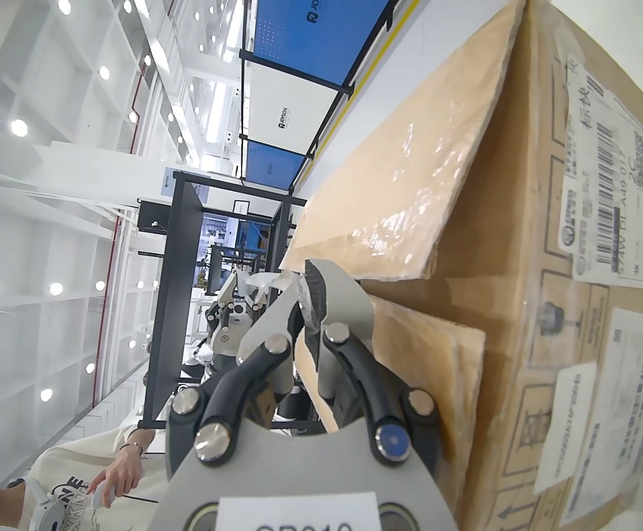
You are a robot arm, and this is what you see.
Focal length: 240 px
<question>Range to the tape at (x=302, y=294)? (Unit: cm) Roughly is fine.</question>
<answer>The depth is 11 centimeters.</answer>
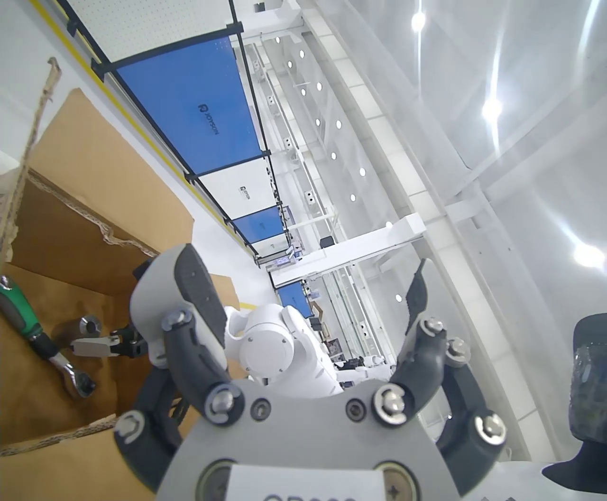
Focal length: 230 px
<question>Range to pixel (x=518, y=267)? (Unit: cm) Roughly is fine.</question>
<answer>The depth is 463 centimeters.</answer>
